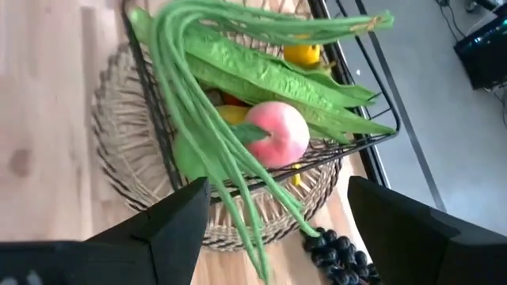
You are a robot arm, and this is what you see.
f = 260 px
[request] How far off is the dark grapes at pixel (341, 256) from whoever took this picture?
a. 34.3 centimeters b. 65.8 centimeters
[reply] a.
[request] What left-right shift would put the TCP in line with the dark grapes at pixel (341, 256)?
a. 10.1 centimeters to the left b. 10.1 centimeters to the right
[reply] b.
[request] How much up or down, in end-effector terms, separates the jaws' aim from the dark grapes at pixel (341, 256)?
a. 20.9 centimeters down b. 20.9 centimeters up
[reply] a.
